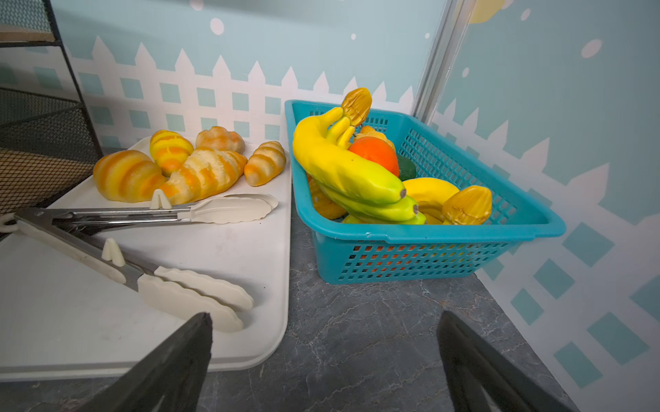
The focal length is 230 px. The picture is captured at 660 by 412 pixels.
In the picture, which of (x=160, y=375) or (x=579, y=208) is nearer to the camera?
(x=160, y=375)

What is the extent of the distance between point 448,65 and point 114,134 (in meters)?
0.631

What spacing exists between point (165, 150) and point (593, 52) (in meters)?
0.531

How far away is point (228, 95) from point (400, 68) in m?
0.332

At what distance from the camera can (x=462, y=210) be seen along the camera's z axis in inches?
8.48

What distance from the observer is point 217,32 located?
379mm

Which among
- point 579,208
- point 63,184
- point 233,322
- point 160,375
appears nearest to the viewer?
point 160,375

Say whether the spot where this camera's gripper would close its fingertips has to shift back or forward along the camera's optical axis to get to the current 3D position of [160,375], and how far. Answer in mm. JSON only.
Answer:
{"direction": "back", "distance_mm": 27}

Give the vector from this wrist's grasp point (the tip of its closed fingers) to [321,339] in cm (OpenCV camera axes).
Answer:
(-0.1, 6.7, 10.9)

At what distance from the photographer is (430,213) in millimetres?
278

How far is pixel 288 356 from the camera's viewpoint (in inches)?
7.43

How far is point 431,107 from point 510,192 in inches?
10.09

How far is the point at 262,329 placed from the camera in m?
0.197

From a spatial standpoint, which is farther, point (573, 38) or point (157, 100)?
point (157, 100)

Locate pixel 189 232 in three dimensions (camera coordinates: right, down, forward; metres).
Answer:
(-0.157, 0.039, 0.268)

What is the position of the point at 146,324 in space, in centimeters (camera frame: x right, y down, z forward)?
(-14.4, 9.8, 18.8)

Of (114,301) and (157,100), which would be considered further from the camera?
(157,100)

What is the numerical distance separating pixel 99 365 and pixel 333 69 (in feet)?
1.518

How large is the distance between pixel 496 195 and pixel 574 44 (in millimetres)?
165

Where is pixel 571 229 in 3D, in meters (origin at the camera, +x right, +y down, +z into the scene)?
(0.258, 0.032, 0.240)

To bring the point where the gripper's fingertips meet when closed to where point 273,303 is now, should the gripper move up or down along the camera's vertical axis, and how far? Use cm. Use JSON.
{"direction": "down", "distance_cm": 4.4}

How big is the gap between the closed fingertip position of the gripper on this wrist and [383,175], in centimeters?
9.9

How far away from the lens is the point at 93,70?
38.0cm

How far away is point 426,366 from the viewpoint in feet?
0.652

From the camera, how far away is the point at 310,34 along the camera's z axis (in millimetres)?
397

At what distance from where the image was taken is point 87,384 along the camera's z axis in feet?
0.515

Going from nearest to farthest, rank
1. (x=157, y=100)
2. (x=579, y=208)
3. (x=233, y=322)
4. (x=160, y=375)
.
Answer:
(x=160, y=375) < (x=233, y=322) < (x=579, y=208) < (x=157, y=100)
